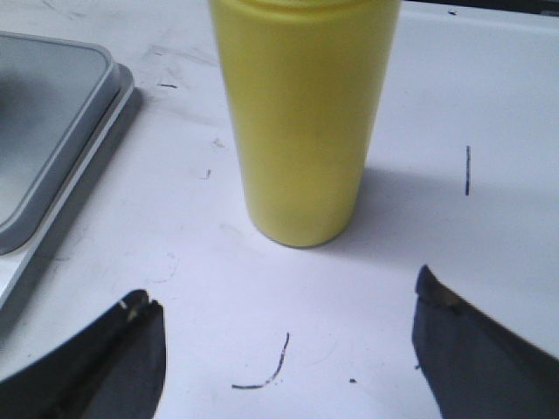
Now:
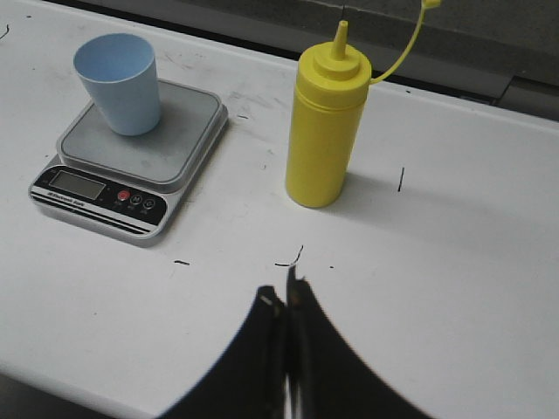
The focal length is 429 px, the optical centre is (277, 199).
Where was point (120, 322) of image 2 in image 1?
out of view
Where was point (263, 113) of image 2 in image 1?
[204, 76]
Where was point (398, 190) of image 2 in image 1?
[466, 193]
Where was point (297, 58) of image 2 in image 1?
out of view
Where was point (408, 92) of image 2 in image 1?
[452, 13]
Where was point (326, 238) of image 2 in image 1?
[336, 312]
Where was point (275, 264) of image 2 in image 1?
[233, 385]
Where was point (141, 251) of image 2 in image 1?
out of view
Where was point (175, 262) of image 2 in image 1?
hidden
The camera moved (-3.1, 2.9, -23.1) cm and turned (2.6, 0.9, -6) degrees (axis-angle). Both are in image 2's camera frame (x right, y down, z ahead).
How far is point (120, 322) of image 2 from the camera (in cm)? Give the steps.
In image 1: out of view, so can't triangulate
Depth ≈ 38.4 cm
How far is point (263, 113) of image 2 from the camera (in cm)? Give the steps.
In image 1: (204, 76)
Lens distortion: small
With the camera's turn undone = (204, 76) rotated by (-2.6, -0.9, 6) degrees = (210, 89)
Shift in x = 210 - 263 = -53 px
Pixels from centre = 210 - 277 = -67 px
Depth = (focal length * move right - pixels from centre * move ahead) / shift = (429 * (-3.1) - (-67) * (-23.1)) / (-53) = (-1329.9 - 1547.7) / (-53) = -2877.6 / (-53) = 54.3 cm
